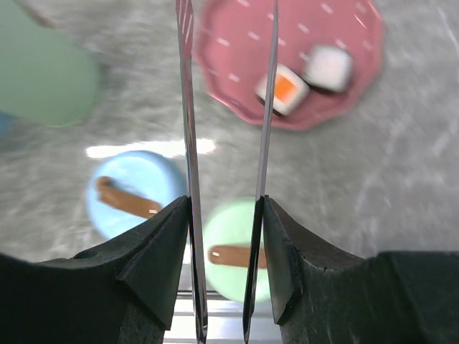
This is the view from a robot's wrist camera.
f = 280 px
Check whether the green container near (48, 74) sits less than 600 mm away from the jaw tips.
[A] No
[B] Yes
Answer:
[B] Yes
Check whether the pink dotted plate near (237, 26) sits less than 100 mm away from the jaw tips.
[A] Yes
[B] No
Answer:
[B] No
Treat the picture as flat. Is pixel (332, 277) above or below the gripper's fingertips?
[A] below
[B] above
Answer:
[A] below
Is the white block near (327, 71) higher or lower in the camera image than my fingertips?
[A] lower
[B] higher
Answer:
[B] higher
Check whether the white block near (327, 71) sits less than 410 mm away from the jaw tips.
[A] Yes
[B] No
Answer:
[A] Yes
